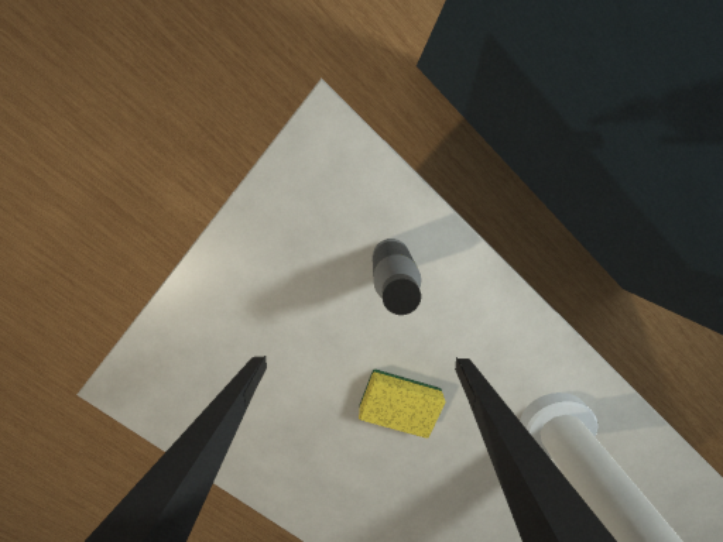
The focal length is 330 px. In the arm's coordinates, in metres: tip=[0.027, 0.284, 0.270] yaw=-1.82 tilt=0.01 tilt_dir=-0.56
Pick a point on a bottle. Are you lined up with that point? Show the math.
Bottle: pixel (396, 268)
Spot straight below the gripper: (364, 261)
Gap right in the picture ≈ 0.027 m
Gap up in the picture ≈ 0.021 m (measured parallel to the ground, though from here the point appears below the landing spot)
Picture right, in the arm's axes = (cos(yaw), sin(yaw)) = (cos(-1.82), sin(-1.82)) = (-0.247, -0.969)
Picture up, in the arm's axes = (-sin(yaw), cos(yaw)) = (0.969, -0.247)
Move = gap right × picture right + gap up × picture up = 0.027 × (-0.247, -0.969) + 0.021 × (0.969, -0.247) = (0.014, -0.031) m
New position = tip + move = (0.027, 0.284) + (0.014, -0.031) = (0.041, 0.253) m
Distance to move = √(0.014² + (-0.031)²) = 0.034 m
Lined up (within 0.02 m)? 0.034 ≥ 0.02, so no
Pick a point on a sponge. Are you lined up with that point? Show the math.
Sponge: pixel (401, 404)
Spot straight below the gripper: (364, 261)
Gap right in the picture ≈ 0.046 m
Gap up in the picture ≈ -0.172 m
Picture right, in the arm's axes = (cos(yaw), sin(yaw)) = (cos(-1.82), sin(-1.82)) = (-0.247, -0.969)
Picture up, in the arm's axes = (-sin(yaw), cos(yaw)) = (0.969, -0.247)
Move = gap right × picture right + gap up × picture up = 0.046 × (-0.247, -0.969) + (-0.172) × (0.969, -0.247) = (-0.178, -0.002) m
New position = tip + move = (0.027, 0.284) + (-0.178, -0.002) = (-0.151, 0.282) m
Distance to move = √((-0.178)² + (-0.002)²) = 0.178 m
Lined up (within 0.02 m)? 0.178 ≥ 0.02, so no
